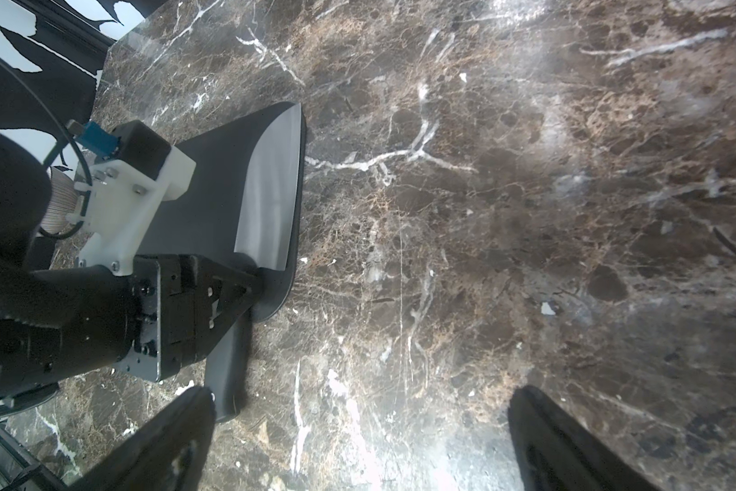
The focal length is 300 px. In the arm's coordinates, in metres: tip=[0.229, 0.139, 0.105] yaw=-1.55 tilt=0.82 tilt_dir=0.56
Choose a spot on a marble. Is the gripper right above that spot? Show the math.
Marble: at (549, 212)
Spot straight below the gripper: (442, 348)
Error right in the image ≈ 0.065 m
Error up in the image ≈ 0.074 m
Image right, in the arm's axes = (cos(yaw), sin(yaw)) = (cos(-1.55), sin(-1.55)) = (0.021, -1.000)
Image up, in the arm's axes = (-sin(yaw), cos(yaw)) = (1.000, 0.021)
Move = error right × image right + error up × image up = 0.065 × (0.021, -1.000) + 0.074 × (1.000, 0.021) = (0.075, -0.063) m
New position = tip + move = (0.229, 0.139) + (0.075, -0.063) = (0.304, 0.076) m
Length of the move = √(0.075² + (-0.063)²) = 0.098 m
Lined up (within 0.02 m)? 0.098 ≥ 0.02, so no
